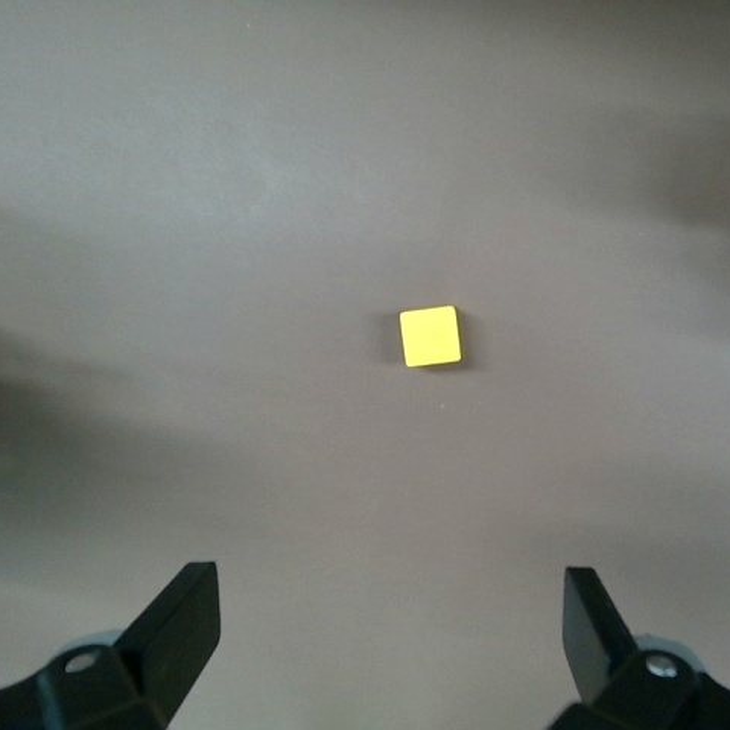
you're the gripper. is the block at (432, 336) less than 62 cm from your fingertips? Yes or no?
yes
